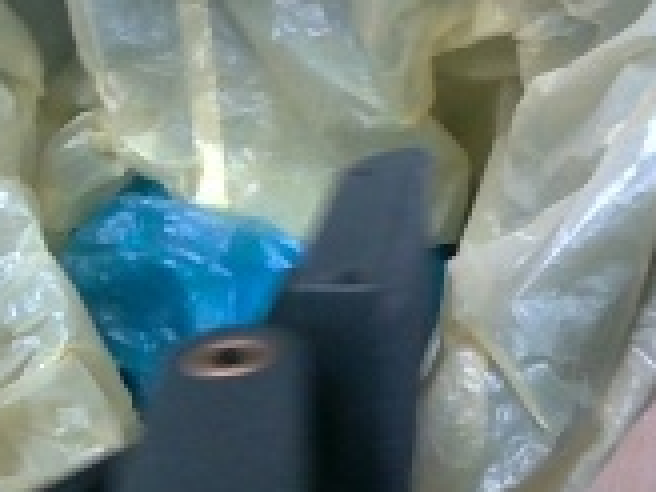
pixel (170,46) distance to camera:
29.2 cm
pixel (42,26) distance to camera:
31.5 cm
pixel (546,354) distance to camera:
10.4 cm
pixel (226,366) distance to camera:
7.9 cm
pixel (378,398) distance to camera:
8.4 cm
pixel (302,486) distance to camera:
6.3 cm
